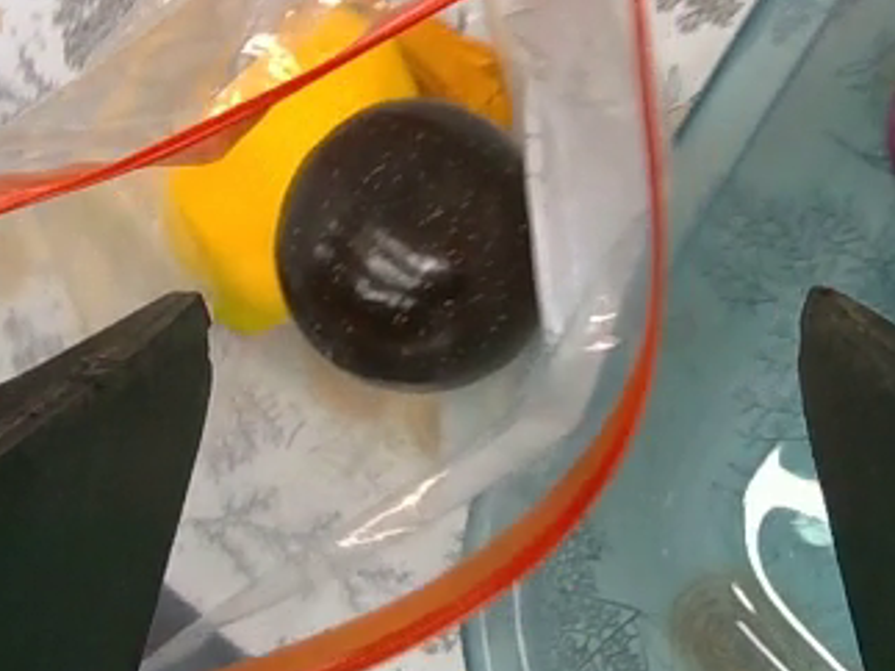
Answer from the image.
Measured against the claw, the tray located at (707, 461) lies right.
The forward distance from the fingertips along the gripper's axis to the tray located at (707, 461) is 6 cm.
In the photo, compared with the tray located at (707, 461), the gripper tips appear higher.
